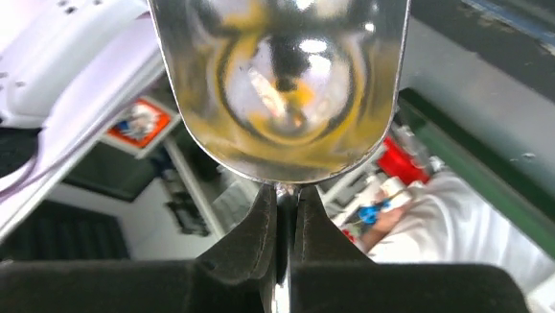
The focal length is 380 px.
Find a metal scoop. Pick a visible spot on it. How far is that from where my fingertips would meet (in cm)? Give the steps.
Where the fingertips would meet: pixel (293, 188), depth ≈ 14.9 cm
Metal scoop: pixel (280, 2), depth ≈ 9.5 cm
Forward = object depth - fingertip depth = 9.5 - 14.9 = -5.4 cm
Right of the fingertips ≈ -0.1 cm
Down from the fingertips ≈ -5.4 cm
Total distance = √(forward² + right² + down²) = √((-5.4)² + (-0.1)² + (-5.4)²) = 7.6 cm
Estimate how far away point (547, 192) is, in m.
0.392
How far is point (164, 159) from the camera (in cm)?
295.2
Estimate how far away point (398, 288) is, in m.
0.032
